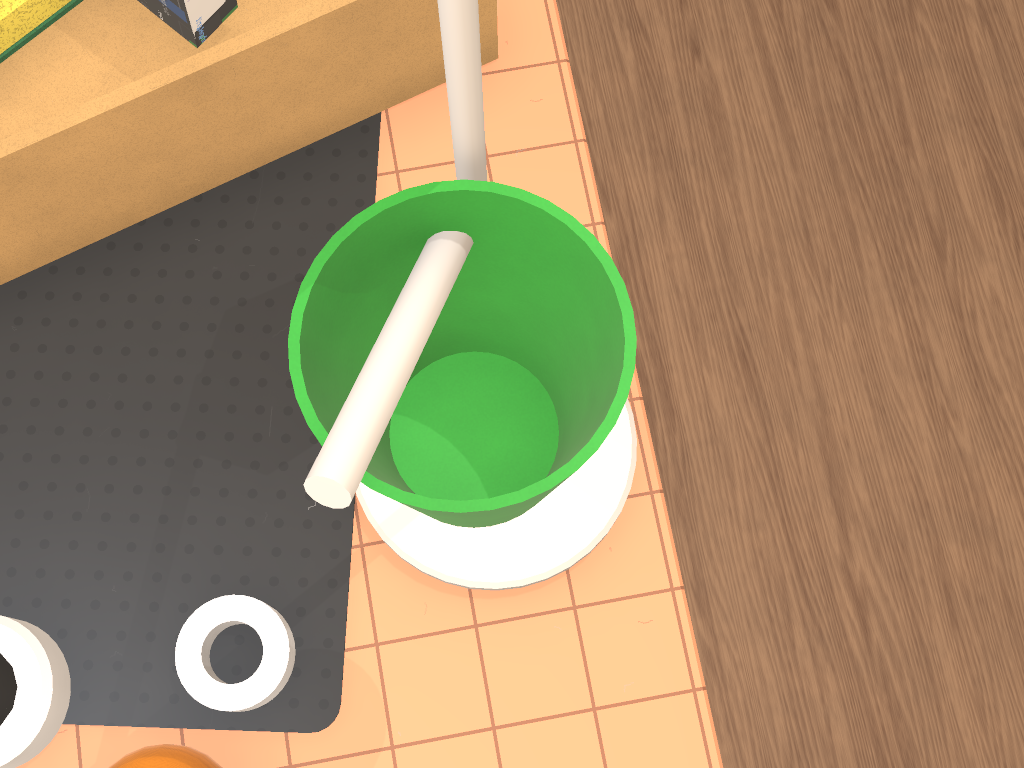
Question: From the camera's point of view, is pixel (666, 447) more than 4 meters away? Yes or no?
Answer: No

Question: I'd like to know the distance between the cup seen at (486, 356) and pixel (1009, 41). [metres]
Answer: About 1.60 meters apart.

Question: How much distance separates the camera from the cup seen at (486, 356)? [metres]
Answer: Estimated at 0.43 meters.

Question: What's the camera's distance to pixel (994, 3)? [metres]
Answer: It's about 1.81 meters away.

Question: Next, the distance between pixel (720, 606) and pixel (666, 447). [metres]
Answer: Roughly 0.21 meters.

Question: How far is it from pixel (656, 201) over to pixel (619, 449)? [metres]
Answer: That's roughly 1.08 meters.

